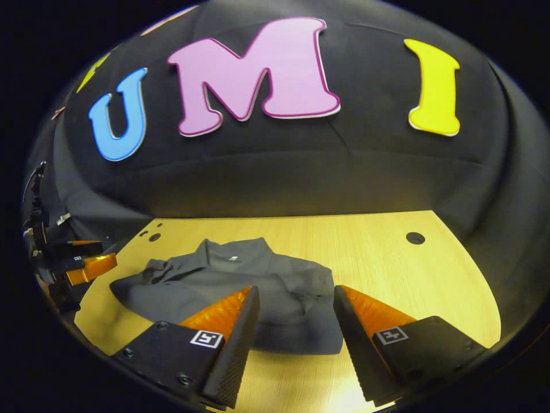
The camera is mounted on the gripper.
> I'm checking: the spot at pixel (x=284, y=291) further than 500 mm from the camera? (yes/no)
no
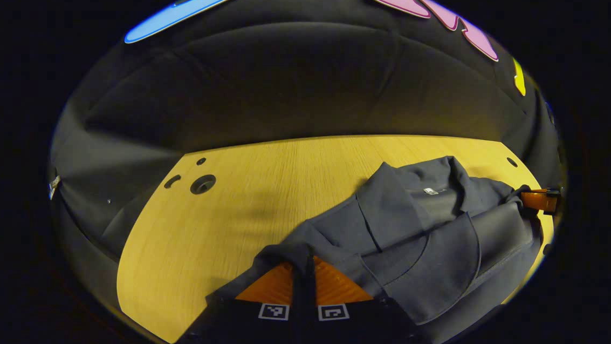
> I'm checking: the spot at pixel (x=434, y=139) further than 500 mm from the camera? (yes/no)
no
